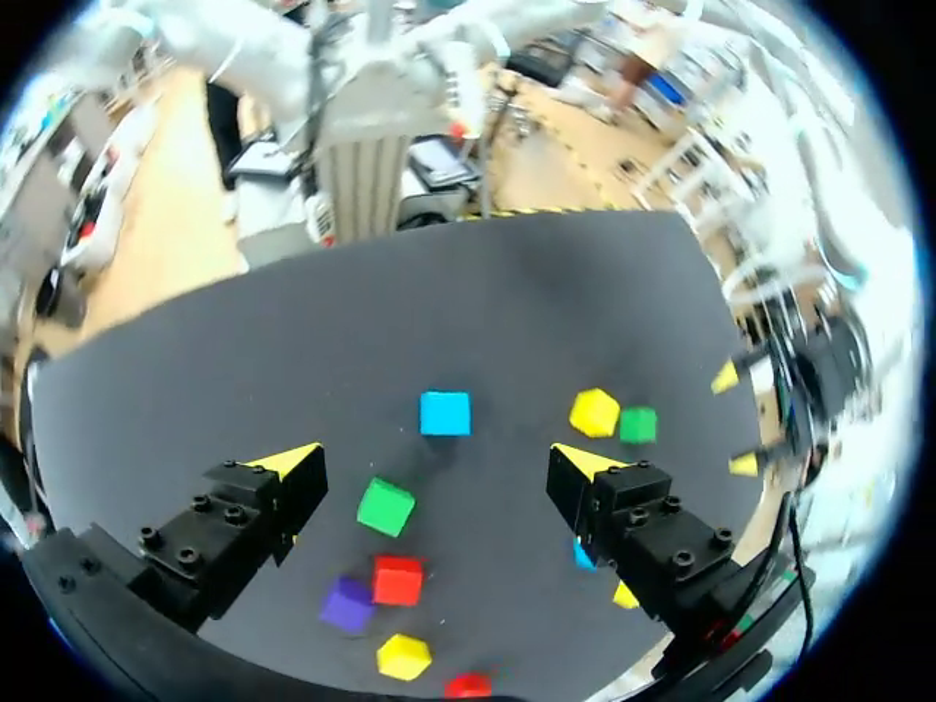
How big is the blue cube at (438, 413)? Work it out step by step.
True size ≈ 3.4 cm
Opposite edges: (420, 413), (470, 413)
Size in pixels = 470 − 420 = 50 px
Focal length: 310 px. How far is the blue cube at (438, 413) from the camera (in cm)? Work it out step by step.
Distance = focal length × true size / size in pixels = 310 × 3.4 / 50 = 21.1 cm
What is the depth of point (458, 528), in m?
0.21
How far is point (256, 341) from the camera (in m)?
0.22
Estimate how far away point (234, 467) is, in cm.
6.8
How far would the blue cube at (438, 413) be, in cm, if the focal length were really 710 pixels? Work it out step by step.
Distance = focal length × true size / size in pixels = 710 × 3.4 / 50 = 48.3 cm
